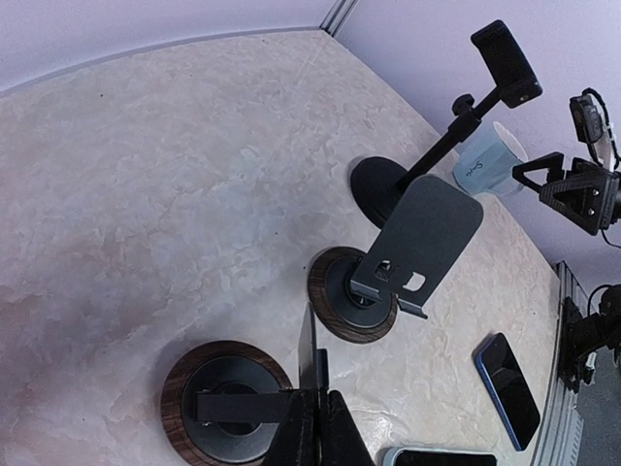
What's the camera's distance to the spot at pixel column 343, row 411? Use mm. 78 millimetres
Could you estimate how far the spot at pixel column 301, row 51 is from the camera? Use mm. 518 millimetres
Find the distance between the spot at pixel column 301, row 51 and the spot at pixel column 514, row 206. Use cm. 52.4 centimetres
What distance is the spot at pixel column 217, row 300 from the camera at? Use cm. 24.8 centimetres
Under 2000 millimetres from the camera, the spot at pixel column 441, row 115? yes
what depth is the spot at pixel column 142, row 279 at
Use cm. 22.7 centimetres
